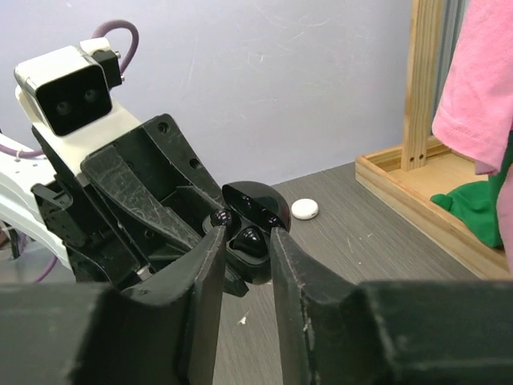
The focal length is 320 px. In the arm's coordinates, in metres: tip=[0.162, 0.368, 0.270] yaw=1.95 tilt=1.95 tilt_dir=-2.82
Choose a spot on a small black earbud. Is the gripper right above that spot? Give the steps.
Small black earbud: pixel (250, 242)
Going straight down, the gripper lands at: (249, 242)
Gap right in the image ≈ 0.001 m
Gap up in the image ≈ 0.000 m
Image right, in the arm's axes = (cos(yaw), sin(yaw)) = (cos(1.95), sin(1.95)) = (-0.370, 0.929)
Image up, in the arm's axes = (-sin(yaw), cos(yaw)) = (-0.929, -0.370)
Move = gap right × image right + gap up × image up = 0.001 × (-0.370, 0.929) + 0.000 × (-0.929, -0.370) = (0.000, 0.001) m
Target = tip + move = (0.162, 0.368) + (0.000, 0.001) = (0.162, 0.369) m
Distance to move = √(0.000² + 0.001²) = 0.001 m
Lined up (within 0.02 m)? 0.001 < 0.02, so yes
